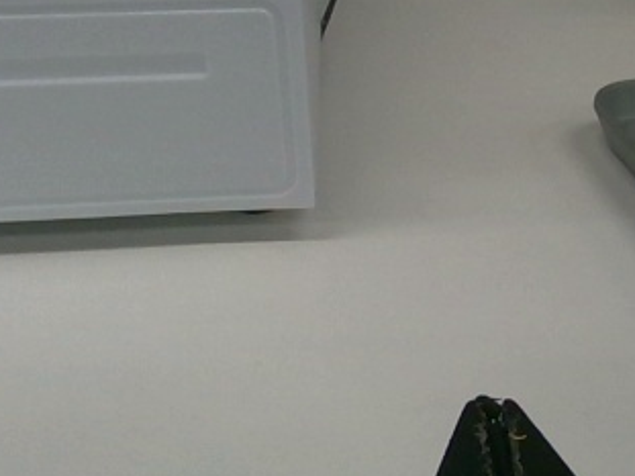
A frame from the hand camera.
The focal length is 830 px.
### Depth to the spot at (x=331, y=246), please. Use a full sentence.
The estimated depth of the spot at (x=331, y=246) from the camera is 30.5 centimetres.

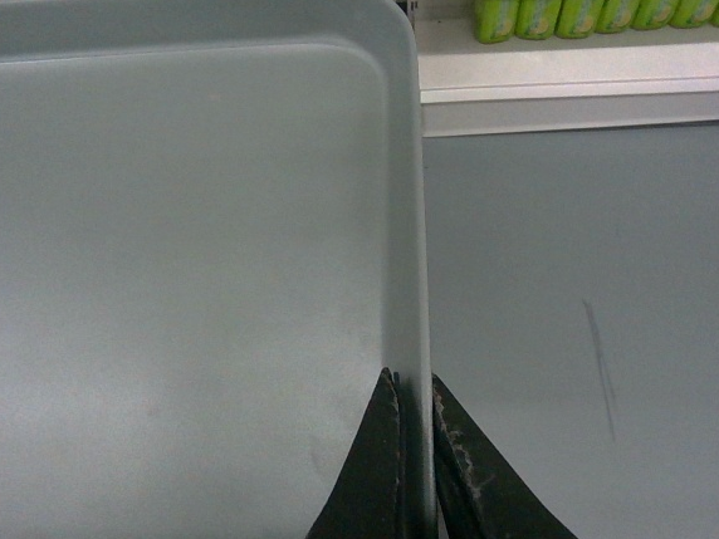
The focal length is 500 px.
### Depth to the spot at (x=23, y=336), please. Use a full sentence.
The estimated depth of the spot at (x=23, y=336) from the camera is 11.6 centimetres.

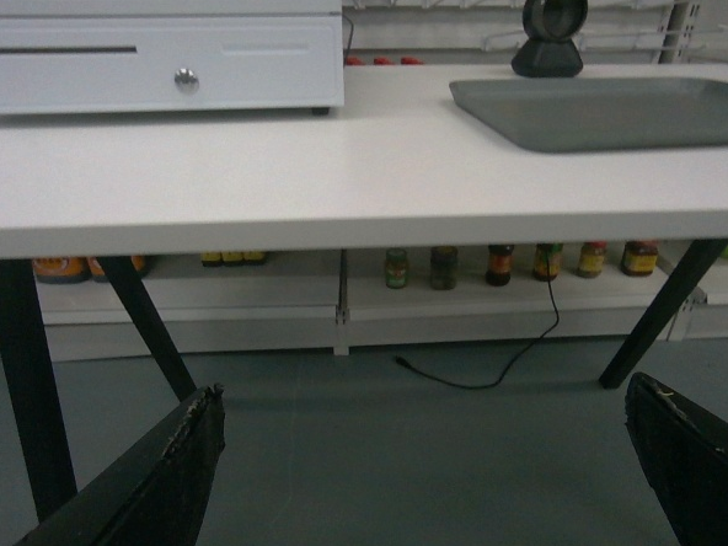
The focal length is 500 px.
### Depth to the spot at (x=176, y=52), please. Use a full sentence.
The estimated depth of the spot at (x=176, y=52) from the camera is 47.3 centimetres.

